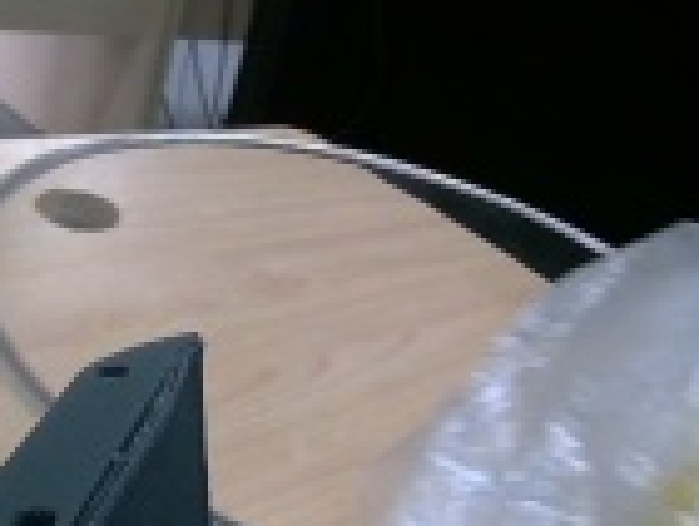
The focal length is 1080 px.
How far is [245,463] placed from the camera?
1.359ft

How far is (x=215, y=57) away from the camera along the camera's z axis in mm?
2207

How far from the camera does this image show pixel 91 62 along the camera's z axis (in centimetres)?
218.9

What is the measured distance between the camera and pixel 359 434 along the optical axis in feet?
1.494

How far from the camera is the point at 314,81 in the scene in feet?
5.417

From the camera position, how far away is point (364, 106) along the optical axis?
1604mm

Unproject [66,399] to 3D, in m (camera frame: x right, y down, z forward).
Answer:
(-0.023, 0.011, 0.090)

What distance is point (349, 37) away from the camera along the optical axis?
1.598 m

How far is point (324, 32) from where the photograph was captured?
162.4cm

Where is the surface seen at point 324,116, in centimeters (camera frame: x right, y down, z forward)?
(-3.3, -21.7, 165.6)

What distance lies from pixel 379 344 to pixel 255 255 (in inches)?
3.62

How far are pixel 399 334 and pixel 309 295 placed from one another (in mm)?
52

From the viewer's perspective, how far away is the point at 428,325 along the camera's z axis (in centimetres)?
56.5

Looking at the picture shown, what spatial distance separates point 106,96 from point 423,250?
1.638 m

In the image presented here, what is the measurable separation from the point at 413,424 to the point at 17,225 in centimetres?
22.0

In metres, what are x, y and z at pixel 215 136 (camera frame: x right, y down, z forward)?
(-0.086, -0.081, 0.724)
